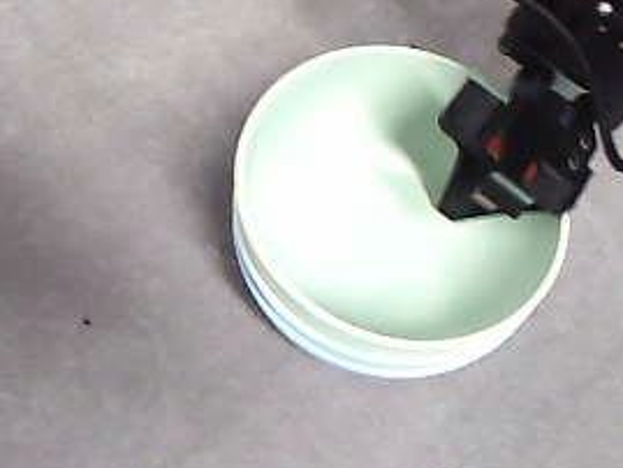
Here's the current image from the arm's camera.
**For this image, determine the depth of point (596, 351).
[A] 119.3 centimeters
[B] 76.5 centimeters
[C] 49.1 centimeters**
C

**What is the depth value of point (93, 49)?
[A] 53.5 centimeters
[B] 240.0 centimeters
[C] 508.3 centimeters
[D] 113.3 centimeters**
A

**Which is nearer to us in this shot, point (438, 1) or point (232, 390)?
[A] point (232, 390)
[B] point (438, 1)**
A

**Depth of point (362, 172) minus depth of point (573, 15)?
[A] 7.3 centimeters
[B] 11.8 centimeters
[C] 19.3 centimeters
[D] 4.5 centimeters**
B

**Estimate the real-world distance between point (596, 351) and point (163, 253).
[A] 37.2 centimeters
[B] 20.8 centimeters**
B

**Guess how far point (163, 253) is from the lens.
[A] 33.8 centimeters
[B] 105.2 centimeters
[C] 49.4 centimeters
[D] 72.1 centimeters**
C

